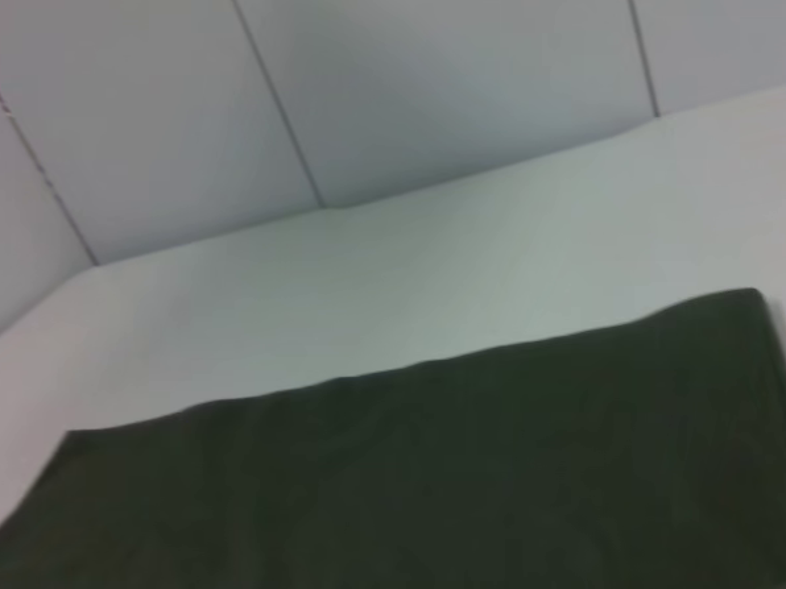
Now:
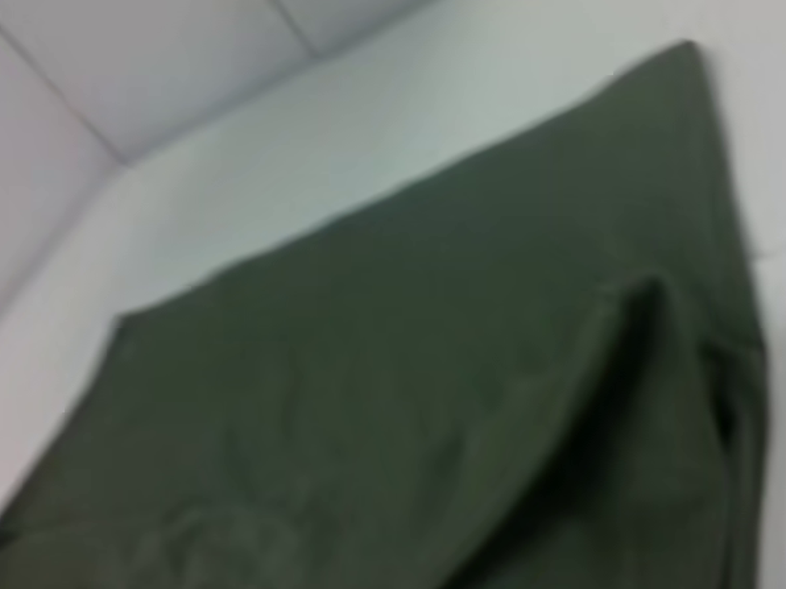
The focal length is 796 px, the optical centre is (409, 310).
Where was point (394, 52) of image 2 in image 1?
[416, 220]
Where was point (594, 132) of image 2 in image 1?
[649, 358]
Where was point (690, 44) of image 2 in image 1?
[754, 291]
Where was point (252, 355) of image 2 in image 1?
[226, 520]
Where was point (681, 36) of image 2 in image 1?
[739, 280]
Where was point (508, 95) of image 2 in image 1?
[545, 294]
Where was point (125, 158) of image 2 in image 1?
[101, 258]
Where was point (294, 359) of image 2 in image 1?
[280, 538]
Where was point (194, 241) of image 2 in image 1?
[168, 366]
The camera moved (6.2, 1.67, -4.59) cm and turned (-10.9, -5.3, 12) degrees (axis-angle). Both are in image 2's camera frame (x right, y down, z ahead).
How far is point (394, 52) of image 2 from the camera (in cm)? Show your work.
Same point in image 1: (416, 220)
Lens distortion: small
With the camera's turn undone = (416, 220) rotated by (10.9, 5.3, -12) degrees = (455, 54)
Shift in x = 455 − 394 = 61 px
Pixels from centre = 455 − 409 = 46 px
Depth = (focal length × move right − pixels from centre × move ahead) / shift = (796 × 6.2 − 46 × (-4.59)) / 61 = (4935.2 − (-211.14)) / 61 = 5146.34 / 61 = 84.4 cm
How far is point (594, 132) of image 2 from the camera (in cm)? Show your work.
Same point in image 1: (649, 358)
Lens distortion: small
With the camera's turn undone = (649, 358) rotated by (10.9, 5.3, -12) degrees = (724, 144)
Shift in x = 724 − 594 = 130 px
Pixels from centre = 724 − 409 = 315 px
Depth = (focal length × move right − pixels from centre × move ahead) / shift = (796 × 6.2 − 315 × (-4.59)) / 130 = (4935.2 − (-1445.85)) / 130 = 6381.05 / 130 = 49.1 cm
